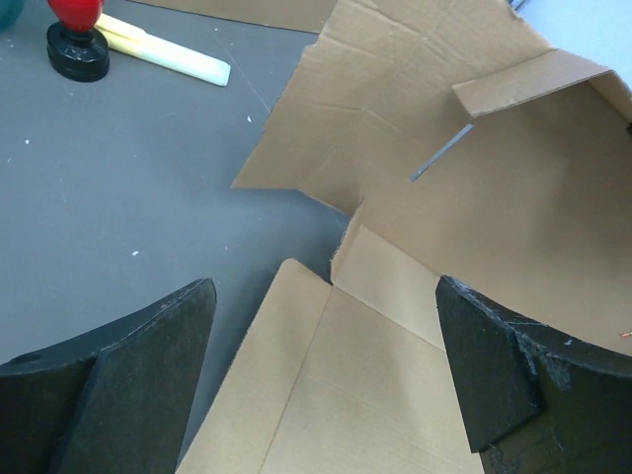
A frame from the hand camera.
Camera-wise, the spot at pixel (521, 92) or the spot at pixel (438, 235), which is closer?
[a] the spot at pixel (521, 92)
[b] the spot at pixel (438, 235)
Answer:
[a] the spot at pixel (521, 92)
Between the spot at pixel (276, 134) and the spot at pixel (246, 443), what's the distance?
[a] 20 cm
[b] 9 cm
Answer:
[a] 20 cm
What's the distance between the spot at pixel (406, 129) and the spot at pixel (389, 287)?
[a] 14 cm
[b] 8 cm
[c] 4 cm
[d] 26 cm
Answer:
[a] 14 cm
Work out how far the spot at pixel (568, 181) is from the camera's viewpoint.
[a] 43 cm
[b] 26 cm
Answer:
[b] 26 cm
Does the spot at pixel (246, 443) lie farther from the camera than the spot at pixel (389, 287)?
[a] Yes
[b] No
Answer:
[b] No
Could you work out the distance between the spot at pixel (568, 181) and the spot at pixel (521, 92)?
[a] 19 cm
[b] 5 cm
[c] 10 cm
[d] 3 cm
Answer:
[c] 10 cm
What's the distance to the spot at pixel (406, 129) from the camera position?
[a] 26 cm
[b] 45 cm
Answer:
[a] 26 cm
